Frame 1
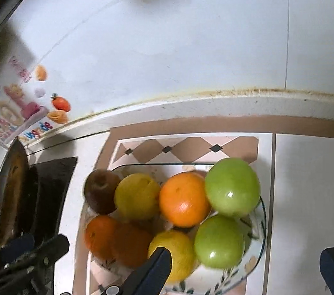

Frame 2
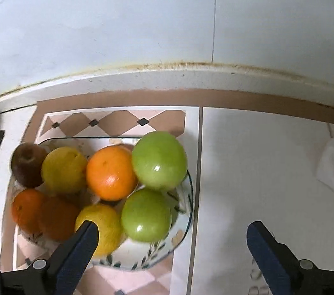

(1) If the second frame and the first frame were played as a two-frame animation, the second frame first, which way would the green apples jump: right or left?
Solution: Right.
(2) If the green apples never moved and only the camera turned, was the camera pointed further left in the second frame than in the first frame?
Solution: No.
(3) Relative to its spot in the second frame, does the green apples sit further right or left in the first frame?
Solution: Right.
